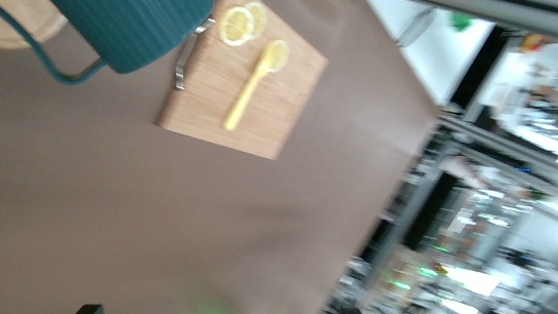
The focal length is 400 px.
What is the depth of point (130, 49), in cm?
22.5
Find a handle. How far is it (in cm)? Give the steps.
Location: (231, 120)
Opposite edges: (227, 130), (261, 69)
Apparent size = √((261 - 227)² + (130 - 69)²) = 70 px
True size ≈ 11.9 cm
Depth = focal length · true size / apparent size = 400 · 11.9 / 70 = 68.0 cm
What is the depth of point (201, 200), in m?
0.783
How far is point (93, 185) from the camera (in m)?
0.581
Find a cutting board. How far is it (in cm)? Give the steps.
Location: (218, 71)
Opposite edges: (218, 143), (277, 16)
Apparent size = √((277 - 218)² + (143 - 16)²) = 140 px
True size ≈ 23.6 cm
Depth = focal length · true size / apparent size = 400 · 23.6 / 140 = 67.4 cm
